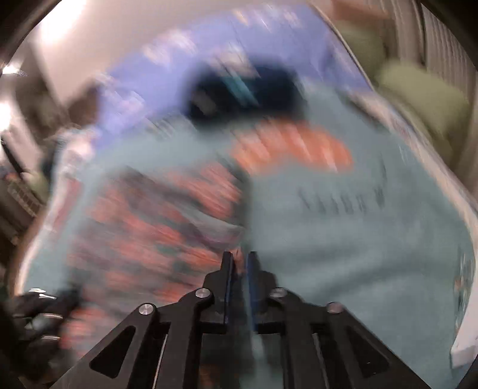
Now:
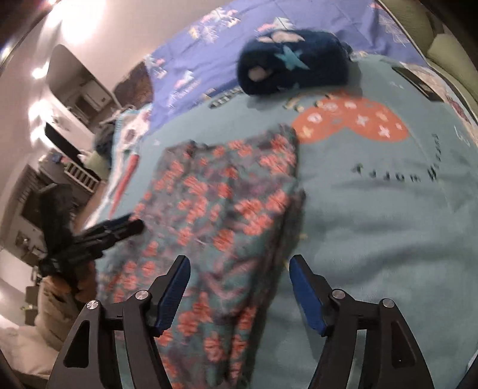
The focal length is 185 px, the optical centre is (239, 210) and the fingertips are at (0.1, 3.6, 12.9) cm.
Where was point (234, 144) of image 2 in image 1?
[178, 175]
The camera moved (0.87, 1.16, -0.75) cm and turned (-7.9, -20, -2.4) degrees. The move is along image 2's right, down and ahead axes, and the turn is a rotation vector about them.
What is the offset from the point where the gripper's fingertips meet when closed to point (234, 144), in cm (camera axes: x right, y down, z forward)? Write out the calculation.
In image 1: (178, 175)
Lens distortion: too large to triangulate
Depth ~ 22.0 cm
Right of the camera ~ -0.6 cm
Down from the camera ~ -8.2 cm
From the fingertips = (right, down, depth) - fingertips = (-0.6, -8.2, 22.0) - (0.1, 3.6, 12.9) = (-0.7, -11.8, 9.1) cm
Would closing now pinch that exact spot? no
